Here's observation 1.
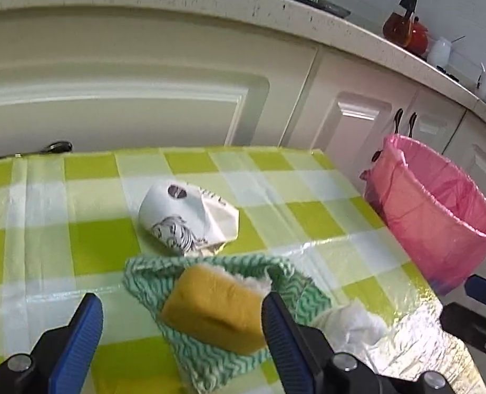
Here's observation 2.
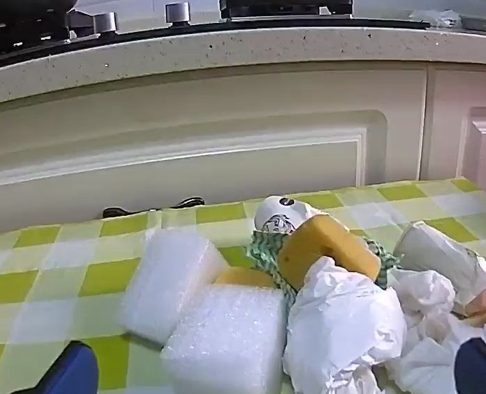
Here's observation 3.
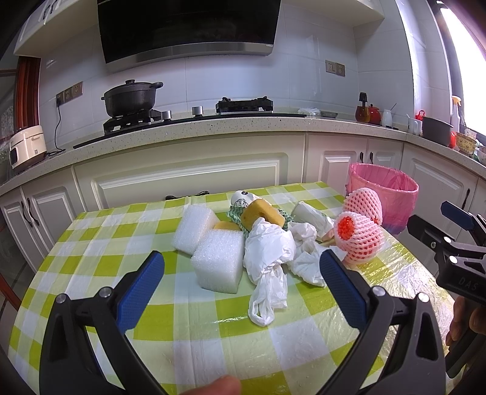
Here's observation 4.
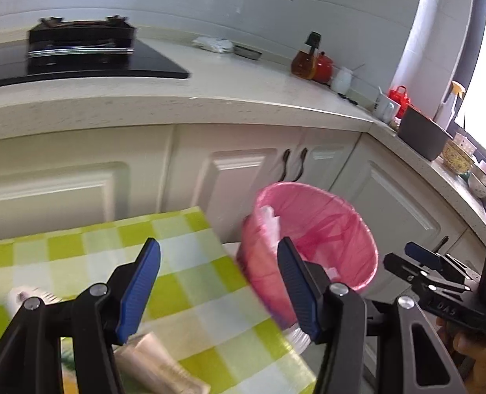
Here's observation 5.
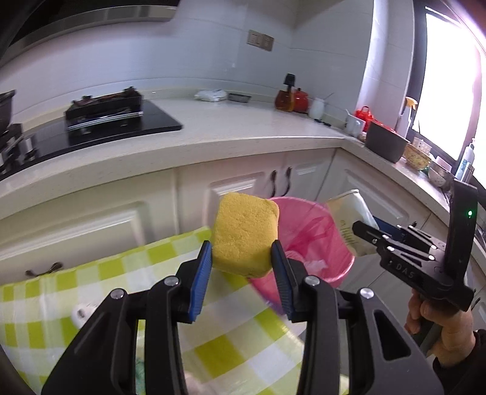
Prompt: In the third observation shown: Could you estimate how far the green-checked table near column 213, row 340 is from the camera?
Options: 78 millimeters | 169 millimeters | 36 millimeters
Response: 169 millimeters

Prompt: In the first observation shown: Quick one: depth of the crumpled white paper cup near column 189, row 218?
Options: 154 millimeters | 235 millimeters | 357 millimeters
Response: 235 millimeters

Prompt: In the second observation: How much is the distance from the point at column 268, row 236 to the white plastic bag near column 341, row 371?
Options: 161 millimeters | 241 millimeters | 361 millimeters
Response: 161 millimeters

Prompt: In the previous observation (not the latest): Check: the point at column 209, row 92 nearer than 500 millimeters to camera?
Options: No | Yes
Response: Yes

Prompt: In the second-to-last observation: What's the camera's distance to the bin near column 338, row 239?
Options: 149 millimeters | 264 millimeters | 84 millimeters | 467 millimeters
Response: 467 millimeters

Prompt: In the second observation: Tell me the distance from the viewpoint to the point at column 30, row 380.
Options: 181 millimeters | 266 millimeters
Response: 266 millimeters

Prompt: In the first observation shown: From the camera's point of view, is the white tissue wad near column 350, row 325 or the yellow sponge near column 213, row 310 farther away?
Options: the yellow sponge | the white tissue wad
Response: the white tissue wad

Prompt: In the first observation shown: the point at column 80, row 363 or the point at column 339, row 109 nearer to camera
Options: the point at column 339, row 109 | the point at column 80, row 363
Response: the point at column 80, row 363

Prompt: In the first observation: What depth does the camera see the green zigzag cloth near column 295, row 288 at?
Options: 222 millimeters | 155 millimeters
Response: 222 millimeters

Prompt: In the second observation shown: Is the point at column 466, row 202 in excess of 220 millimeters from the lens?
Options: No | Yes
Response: Yes

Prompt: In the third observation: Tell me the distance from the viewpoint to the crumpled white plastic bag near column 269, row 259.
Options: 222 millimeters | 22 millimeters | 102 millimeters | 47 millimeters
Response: 222 millimeters

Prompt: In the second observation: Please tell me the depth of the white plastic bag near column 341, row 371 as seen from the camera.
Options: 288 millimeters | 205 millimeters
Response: 205 millimeters

